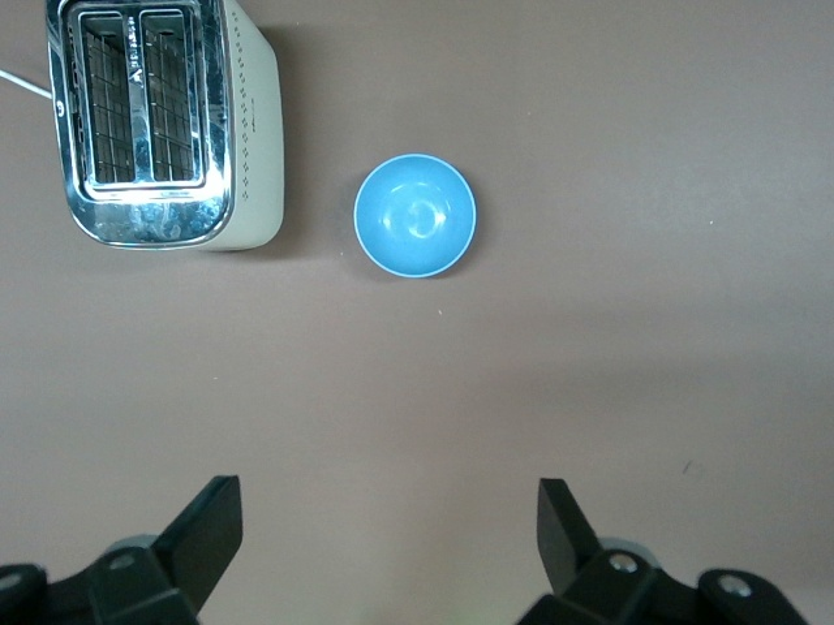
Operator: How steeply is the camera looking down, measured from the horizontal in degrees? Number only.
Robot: 83
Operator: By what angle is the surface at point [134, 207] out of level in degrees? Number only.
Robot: 2
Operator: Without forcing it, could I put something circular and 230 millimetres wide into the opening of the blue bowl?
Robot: nope
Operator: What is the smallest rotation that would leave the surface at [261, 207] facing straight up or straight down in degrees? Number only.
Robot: 90
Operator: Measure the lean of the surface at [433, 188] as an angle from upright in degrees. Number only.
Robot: 65
